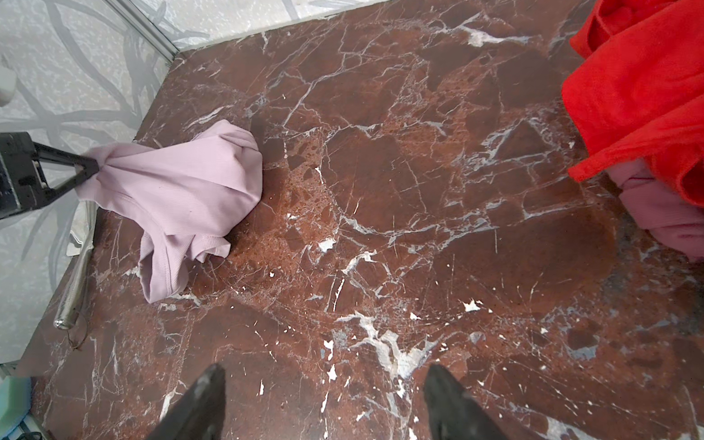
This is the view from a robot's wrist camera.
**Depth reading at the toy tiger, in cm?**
I can't spot any toy tiger.

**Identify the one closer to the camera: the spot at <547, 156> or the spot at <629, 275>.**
Looks like the spot at <629, 275>.

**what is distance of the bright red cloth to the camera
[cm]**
That's 20.7 cm.

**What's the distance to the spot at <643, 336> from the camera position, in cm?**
23.9 cm, roughly.

